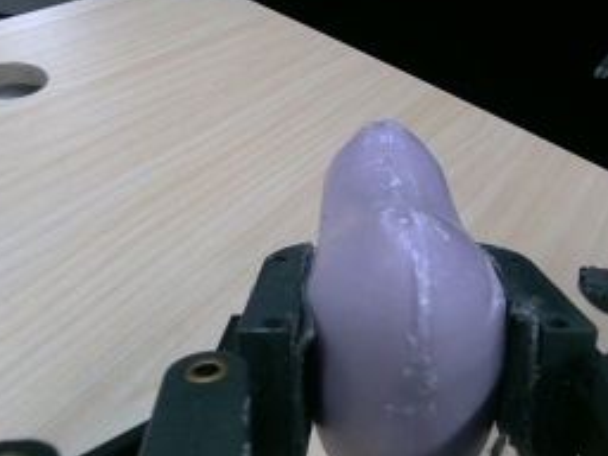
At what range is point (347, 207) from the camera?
96 millimetres

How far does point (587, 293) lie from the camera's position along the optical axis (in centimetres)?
15.1

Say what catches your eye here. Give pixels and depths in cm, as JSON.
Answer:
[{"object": "lilac soap bar", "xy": [402, 321], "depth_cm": 6.9}]

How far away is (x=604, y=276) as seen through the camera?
0.525 ft

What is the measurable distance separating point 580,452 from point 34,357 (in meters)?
0.239

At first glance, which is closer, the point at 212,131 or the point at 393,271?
the point at 393,271

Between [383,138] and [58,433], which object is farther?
[58,433]

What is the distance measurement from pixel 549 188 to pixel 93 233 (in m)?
0.317

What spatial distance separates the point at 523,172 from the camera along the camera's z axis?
39.3 cm

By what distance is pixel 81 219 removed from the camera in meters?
0.309

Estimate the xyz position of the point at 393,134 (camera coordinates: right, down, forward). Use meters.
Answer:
(0.020, -0.021, 0.116)

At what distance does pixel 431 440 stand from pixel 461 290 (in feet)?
0.072

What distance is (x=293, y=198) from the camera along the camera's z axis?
0.341 metres

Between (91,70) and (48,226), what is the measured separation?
17.8 centimetres

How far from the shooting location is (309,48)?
0.499m

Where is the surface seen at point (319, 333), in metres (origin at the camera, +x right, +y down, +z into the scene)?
(0.003, 0.017, 0.080)

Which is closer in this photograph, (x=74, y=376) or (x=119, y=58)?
(x=74, y=376)

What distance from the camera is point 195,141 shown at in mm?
375
